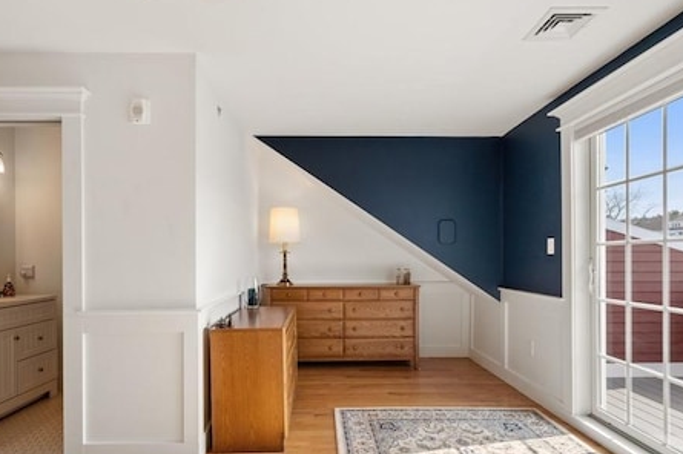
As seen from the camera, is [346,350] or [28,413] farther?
[346,350]

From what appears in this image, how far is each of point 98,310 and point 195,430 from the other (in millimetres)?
852

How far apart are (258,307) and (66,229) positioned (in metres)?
1.90

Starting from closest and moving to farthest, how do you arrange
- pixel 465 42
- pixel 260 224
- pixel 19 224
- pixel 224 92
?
pixel 465 42 < pixel 224 92 < pixel 19 224 < pixel 260 224

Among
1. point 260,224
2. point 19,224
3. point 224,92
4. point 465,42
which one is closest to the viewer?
point 465,42

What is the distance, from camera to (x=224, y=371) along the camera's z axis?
279 centimetres

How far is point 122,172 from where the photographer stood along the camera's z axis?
2.66 meters

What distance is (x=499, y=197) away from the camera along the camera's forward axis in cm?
475

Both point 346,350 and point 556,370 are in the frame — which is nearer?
point 556,370

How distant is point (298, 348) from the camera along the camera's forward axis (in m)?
4.71

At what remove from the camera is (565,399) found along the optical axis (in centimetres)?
330

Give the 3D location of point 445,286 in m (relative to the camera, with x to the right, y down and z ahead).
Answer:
(1.13, 0.65, 5.29)

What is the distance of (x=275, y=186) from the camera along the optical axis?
5320mm

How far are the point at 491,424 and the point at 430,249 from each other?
190 cm

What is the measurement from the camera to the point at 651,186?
276 centimetres

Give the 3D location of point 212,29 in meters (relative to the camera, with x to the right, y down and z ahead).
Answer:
(-0.64, -0.97, 2.43)

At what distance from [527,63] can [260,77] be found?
5.25 ft

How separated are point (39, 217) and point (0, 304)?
3.61 ft

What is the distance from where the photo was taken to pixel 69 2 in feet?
7.07

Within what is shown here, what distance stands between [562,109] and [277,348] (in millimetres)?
2462

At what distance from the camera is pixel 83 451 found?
2.52 metres

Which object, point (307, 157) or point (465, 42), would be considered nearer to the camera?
point (465, 42)

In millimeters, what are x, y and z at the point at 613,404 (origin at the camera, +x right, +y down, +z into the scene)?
(1698, 1116, 3035)
